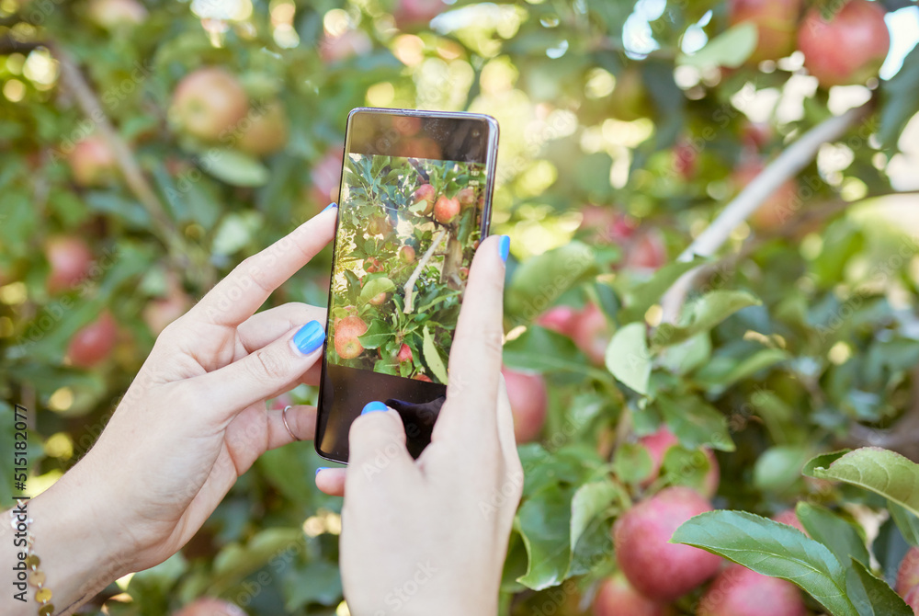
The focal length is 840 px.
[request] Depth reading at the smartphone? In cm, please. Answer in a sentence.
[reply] From the viewpoint of this photo, the smartphone is 42.2 cm away.
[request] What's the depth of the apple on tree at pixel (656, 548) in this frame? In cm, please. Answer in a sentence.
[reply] The estimated depth of the apple on tree at pixel (656, 548) from the camera is 45.0 cm.
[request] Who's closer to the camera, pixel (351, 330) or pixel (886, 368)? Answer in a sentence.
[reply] Comparing how far pixel (351, 330) and pixel (886, 368) are from the camera, the nearer is pixel (351, 330).
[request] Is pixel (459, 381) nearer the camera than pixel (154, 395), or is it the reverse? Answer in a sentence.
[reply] Weighing pixel (459, 381) against pixel (154, 395) for camera distance, the nearer is pixel (459, 381).
